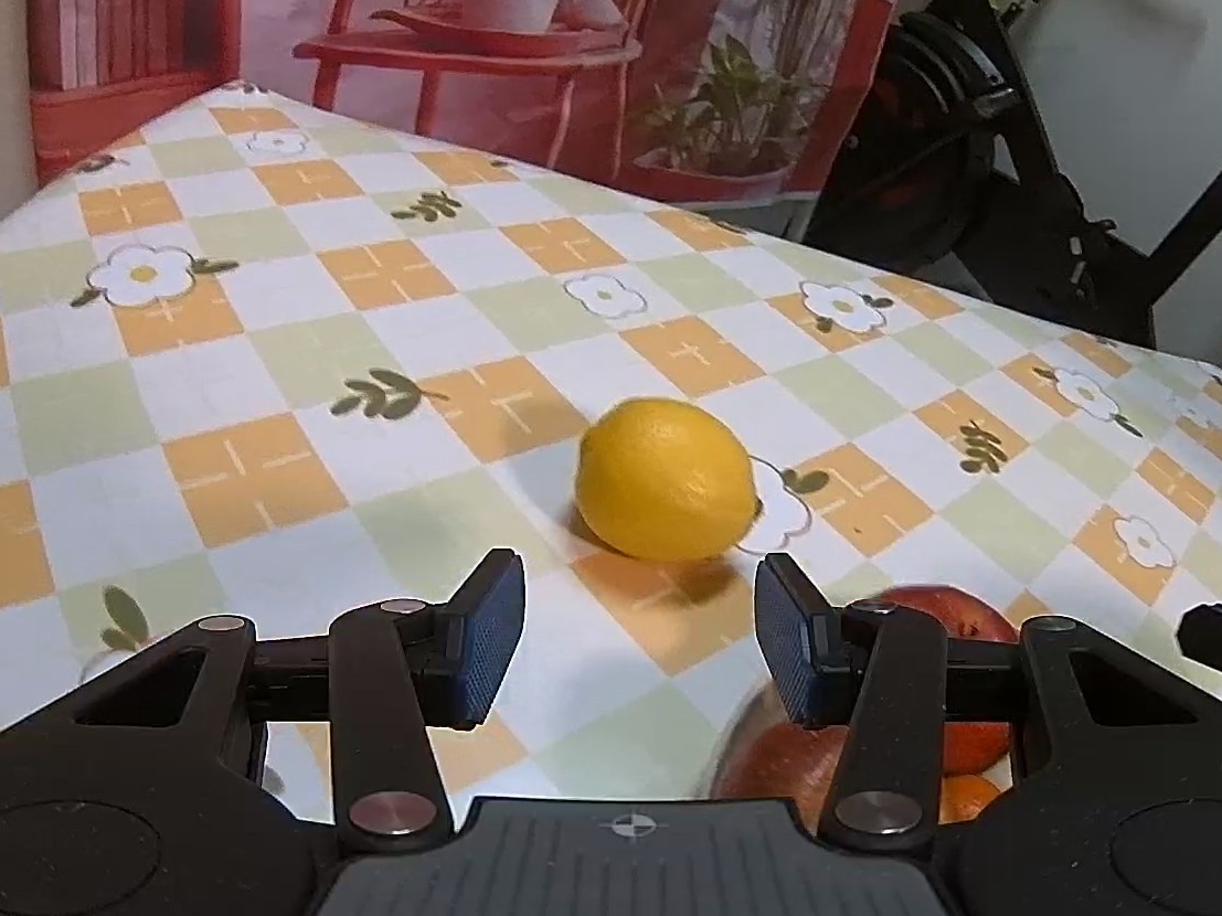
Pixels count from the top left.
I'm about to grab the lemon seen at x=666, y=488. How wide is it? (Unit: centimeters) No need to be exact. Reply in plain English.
It's about 6 cm across.

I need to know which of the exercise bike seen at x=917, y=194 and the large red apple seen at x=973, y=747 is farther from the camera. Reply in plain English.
The exercise bike is further away.

